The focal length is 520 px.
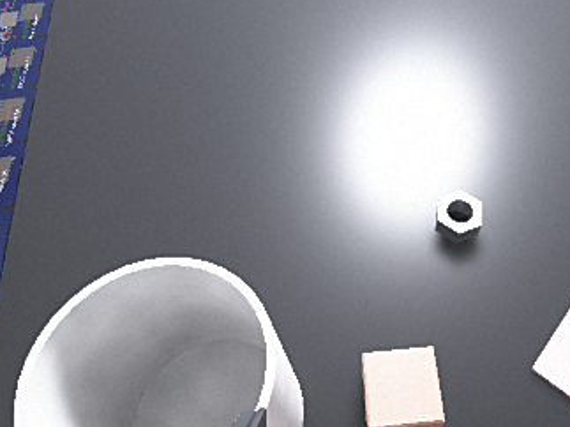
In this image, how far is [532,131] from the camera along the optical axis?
0.330 meters

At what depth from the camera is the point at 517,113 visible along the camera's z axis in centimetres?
33.9

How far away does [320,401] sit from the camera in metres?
0.264

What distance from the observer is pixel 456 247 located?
295 mm

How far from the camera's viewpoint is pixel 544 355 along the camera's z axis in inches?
10.00

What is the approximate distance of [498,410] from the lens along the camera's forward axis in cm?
24.7

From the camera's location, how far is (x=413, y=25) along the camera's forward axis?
39.6cm
